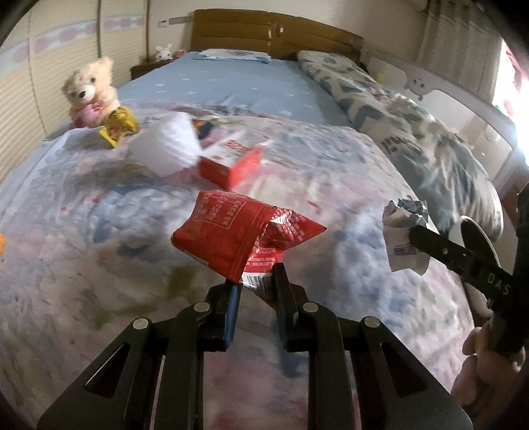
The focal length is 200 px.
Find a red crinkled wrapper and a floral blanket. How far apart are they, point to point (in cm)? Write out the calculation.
Red crinkled wrapper: pixel (235, 233), depth: about 9.9 cm
Floral blanket: pixel (91, 260), depth: about 14.5 cm
Difference in the image plane: about 15.1 cm
Depth difference = 14.5 - 9.9 = 4.6 cm
Straight-line distance = sqrt(difference in the image plane^2 + depth difference^2) = sqrt(15.1^2 + 4.6^2) = 15.8 cm
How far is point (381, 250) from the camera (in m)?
0.19
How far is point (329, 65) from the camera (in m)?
1.31
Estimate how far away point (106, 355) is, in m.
0.04
